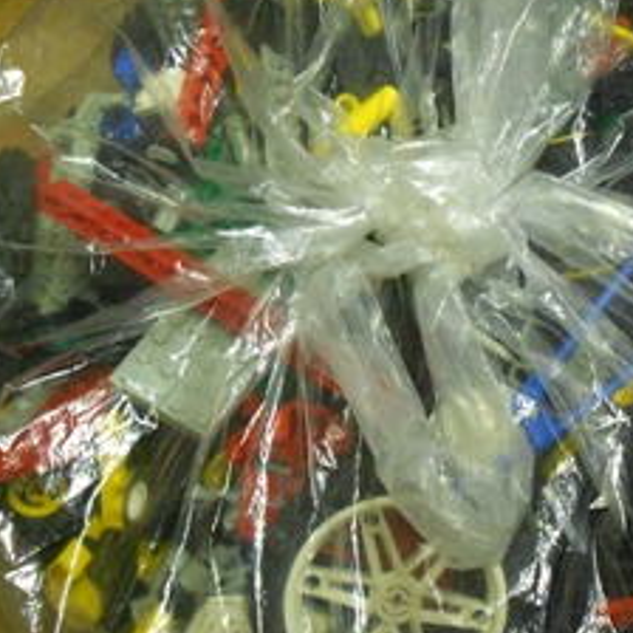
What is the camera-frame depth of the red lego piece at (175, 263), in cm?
28.4
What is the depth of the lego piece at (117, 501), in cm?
26.9
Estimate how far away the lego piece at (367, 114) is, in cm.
29.7
